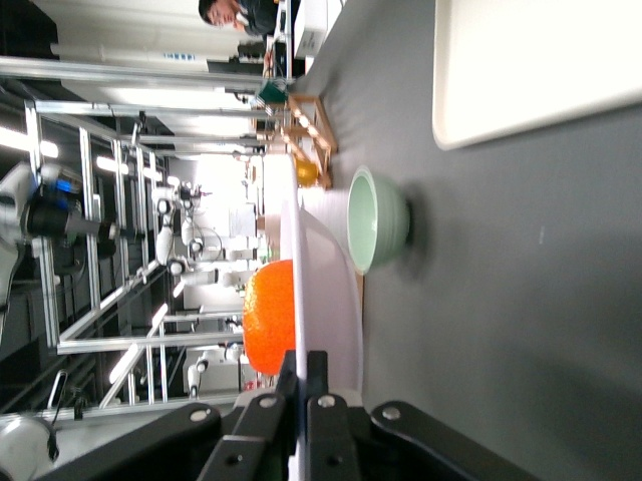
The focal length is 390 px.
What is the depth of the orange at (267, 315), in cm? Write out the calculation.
Real size ≈ 5.8 cm
Edge pixels: (266, 264), (270, 375)
Apparent size = √((270 − 266)² + (375 − 264)²) = 111 px
Distance from the camera = focal length × real size / apparent size = 390 × 5.8 / 111 = 20.4 cm
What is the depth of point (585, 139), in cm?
23.4
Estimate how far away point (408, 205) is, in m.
0.493
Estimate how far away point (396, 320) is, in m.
0.539
